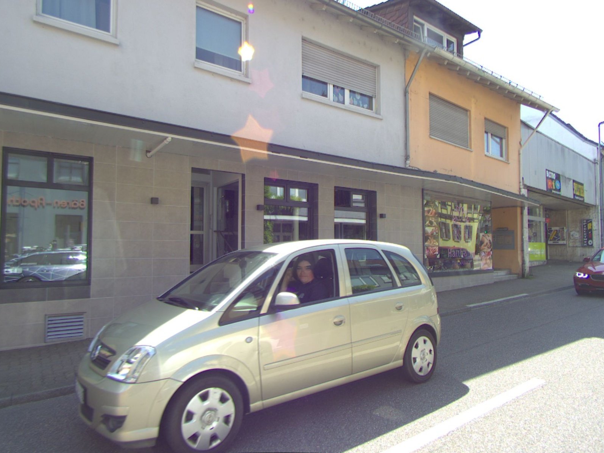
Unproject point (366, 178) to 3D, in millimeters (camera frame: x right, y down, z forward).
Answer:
(1598, -1163, 9436)

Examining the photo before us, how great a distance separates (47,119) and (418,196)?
8.94 m

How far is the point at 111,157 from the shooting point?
237 inches

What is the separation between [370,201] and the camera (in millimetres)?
9667

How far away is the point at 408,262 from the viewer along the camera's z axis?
15.0 feet

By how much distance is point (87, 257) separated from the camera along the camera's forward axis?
580 centimetres

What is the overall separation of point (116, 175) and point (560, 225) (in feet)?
86.0

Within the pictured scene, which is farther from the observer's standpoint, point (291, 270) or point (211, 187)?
point (211, 187)

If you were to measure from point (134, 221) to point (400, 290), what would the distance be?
4469mm

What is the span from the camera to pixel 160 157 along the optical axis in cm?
645

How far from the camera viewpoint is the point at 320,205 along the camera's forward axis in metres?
8.57

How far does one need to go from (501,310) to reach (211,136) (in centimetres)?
738

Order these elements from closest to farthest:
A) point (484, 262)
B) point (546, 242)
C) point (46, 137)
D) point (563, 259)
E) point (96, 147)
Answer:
point (46, 137), point (96, 147), point (484, 262), point (563, 259), point (546, 242)

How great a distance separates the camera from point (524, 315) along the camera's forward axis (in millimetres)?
8073

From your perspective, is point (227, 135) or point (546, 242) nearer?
point (227, 135)

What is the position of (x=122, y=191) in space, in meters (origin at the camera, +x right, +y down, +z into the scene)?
(-3.01, -0.56, 6.04)

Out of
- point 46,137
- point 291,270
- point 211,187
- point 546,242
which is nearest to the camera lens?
point 291,270

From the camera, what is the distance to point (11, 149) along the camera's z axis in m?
5.32

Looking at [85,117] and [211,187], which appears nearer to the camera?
[85,117]

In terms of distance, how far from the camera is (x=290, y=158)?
7.87 m

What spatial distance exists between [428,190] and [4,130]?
34.9 ft

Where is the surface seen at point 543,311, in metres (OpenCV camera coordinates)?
(5.29, 1.79, 8.47)

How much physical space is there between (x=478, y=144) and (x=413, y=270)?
10.7 meters
